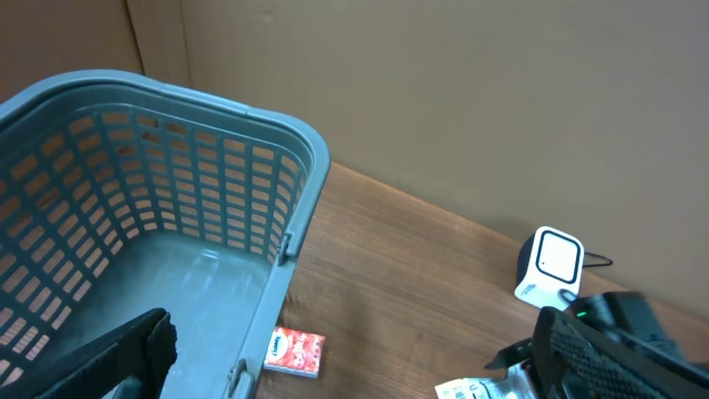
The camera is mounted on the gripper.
Prompt: I'd like the distance from the camera to the spot at <225, 60>. Round it. Write numbers in words.
Response: twenty-nine inches

Prompt: For this image, determine the depth of the spot at <267, 151>. Round it. Write numbers in words.
Response: seventeen inches

Prompt: From the viewpoint of this shot, is the spot at <341, 303> under 10 inches away? Yes or no?
Response: no

Prompt: depth of the spot at <495, 100>
Round it. Write numbers in words.
Response: twenty-three inches

Prompt: distance camera the spot at <136, 93>
Round it. Write numbers in words.
Response: sixteen inches

